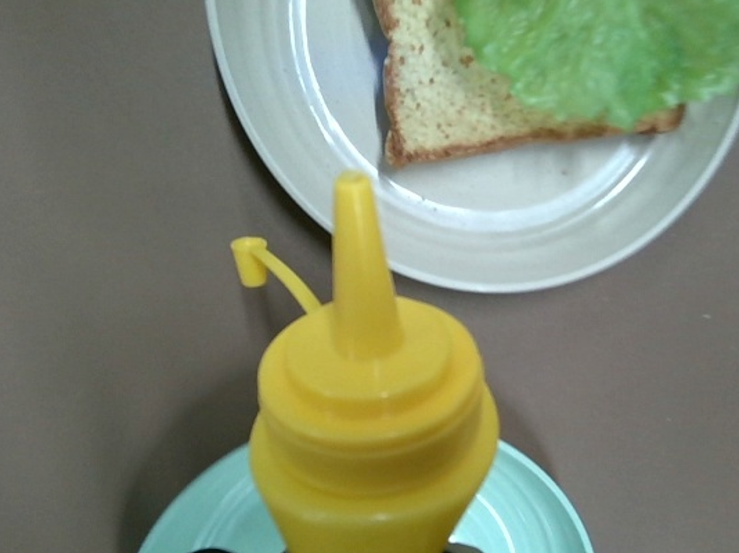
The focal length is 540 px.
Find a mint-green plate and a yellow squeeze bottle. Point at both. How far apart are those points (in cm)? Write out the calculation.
Mint-green plate: at (519, 520), depth ≈ 24.0 cm
Yellow squeeze bottle: at (374, 437), depth ≈ 9.1 cm
Difference across the image ≈ 8.3 cm
Depth difference = 24.0 - 9.1 = 14.9 cm
Distance = sqrt(difference across the image^2 + depth difference^2) = sqrt(8.3^2 + 14.9^2) = 17.1 cm
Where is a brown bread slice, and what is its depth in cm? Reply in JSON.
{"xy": [451, 108], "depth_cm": 19.1}
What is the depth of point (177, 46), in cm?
19.3
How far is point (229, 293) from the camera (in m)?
0.212
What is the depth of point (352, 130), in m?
0.204
